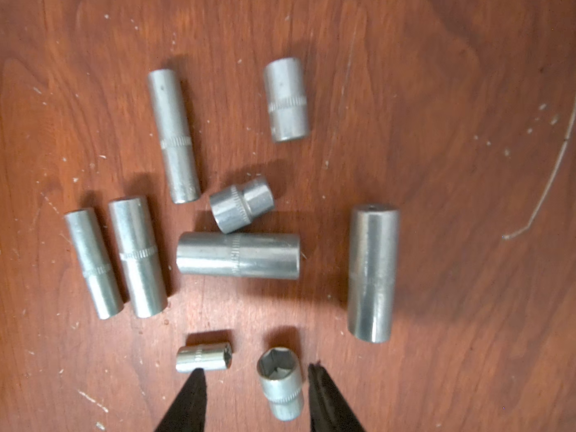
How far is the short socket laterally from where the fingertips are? right 0.006 meters
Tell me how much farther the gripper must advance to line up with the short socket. 0.009 meters
